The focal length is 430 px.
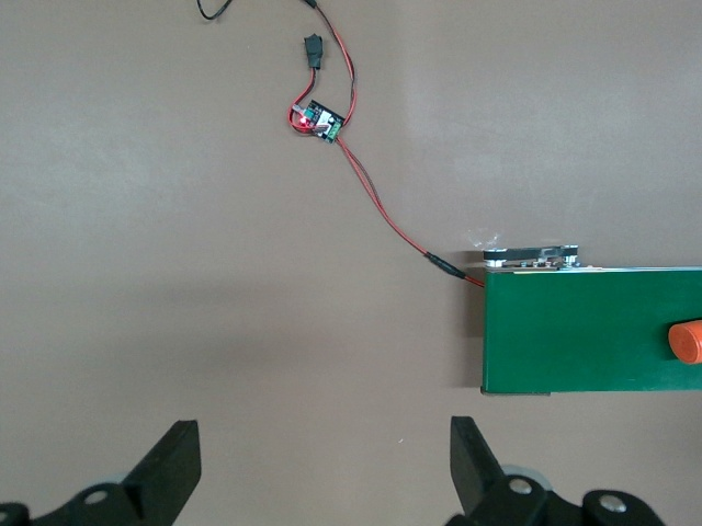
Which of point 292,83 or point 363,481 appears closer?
point 292,83

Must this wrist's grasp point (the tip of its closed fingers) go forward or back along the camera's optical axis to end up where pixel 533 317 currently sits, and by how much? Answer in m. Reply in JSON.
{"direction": "forward", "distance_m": 0.337}

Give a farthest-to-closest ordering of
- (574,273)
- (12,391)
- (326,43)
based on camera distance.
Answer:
(12,391)
(326,43)
(574,273)

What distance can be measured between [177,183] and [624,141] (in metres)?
0.580

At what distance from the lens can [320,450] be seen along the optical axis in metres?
0.606

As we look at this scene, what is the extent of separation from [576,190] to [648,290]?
0.150 meters

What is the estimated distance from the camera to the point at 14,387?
603 millimetres

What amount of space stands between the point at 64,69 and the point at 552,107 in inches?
24.59

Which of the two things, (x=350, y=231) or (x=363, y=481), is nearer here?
(x=350, y=231)

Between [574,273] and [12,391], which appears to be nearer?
[574,273]

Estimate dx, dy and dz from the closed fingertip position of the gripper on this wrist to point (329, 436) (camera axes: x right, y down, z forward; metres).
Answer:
(-0.025, 0.178, 0.438)

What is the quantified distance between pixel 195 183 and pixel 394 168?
0.261m

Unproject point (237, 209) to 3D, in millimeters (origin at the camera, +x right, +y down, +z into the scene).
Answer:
(-155, -77, 562)

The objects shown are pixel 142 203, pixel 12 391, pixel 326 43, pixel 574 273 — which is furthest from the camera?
pixel 12 391

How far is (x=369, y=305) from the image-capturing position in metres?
0.575

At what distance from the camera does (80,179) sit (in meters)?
0.561

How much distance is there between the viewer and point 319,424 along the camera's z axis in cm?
60.0

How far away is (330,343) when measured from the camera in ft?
1.915

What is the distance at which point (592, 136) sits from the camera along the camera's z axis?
535 mm

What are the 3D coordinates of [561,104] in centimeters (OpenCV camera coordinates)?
(26.0, -20.6, 53.1)

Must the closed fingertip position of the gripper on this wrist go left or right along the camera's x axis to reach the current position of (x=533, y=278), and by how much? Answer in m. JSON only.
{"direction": "right", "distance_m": 0.219}

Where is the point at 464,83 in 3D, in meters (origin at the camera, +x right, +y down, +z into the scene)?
(0.138, -0.231, 0.531)

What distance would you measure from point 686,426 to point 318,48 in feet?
2.317

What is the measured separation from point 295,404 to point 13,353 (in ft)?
1.332

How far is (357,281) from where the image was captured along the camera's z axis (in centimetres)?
57.1

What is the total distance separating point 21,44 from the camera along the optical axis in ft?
1.765

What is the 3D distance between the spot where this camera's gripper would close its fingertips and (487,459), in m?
0.067
